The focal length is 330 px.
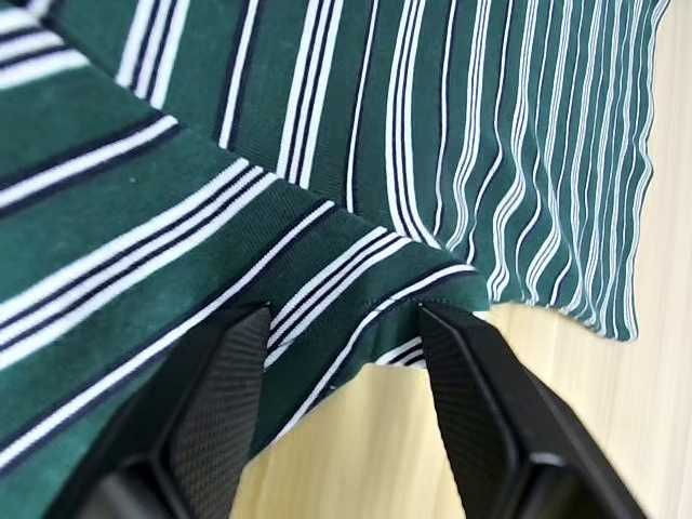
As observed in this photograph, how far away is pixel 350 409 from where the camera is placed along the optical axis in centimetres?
10.9

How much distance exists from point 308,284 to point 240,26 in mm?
71

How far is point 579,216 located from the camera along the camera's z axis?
202 millimetres

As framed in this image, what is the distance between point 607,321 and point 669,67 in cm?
26.8

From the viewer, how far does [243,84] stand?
0.087m

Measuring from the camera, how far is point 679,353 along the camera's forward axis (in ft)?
1.050

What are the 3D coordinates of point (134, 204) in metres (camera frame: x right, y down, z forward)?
(-0.050, -0.018, 0.078)

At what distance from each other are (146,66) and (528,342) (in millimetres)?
190

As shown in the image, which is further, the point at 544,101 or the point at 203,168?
the point at 544,101

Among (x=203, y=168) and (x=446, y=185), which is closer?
(x=203, y=168)

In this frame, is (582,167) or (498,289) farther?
(582,167)

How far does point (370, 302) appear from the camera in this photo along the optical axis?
0.107 meters

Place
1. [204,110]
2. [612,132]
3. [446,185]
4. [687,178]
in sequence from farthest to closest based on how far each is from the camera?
[687,178] → [612,132] → [446,185] → [204,110]

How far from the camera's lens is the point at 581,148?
20.2 centimetres

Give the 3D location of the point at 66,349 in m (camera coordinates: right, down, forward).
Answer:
(-0.063, 0.016, 0.074)

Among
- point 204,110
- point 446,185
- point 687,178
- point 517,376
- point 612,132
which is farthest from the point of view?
point 687,178

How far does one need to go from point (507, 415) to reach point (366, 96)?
0.333 feet

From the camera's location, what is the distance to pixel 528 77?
16.6 cm

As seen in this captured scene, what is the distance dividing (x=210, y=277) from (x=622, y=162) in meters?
0.291

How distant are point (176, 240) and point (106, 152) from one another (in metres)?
0.024

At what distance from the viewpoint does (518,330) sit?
0.166 metres

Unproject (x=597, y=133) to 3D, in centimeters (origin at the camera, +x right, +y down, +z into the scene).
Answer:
(16.5, -9.6, 21.4)

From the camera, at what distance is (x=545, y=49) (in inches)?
6.84
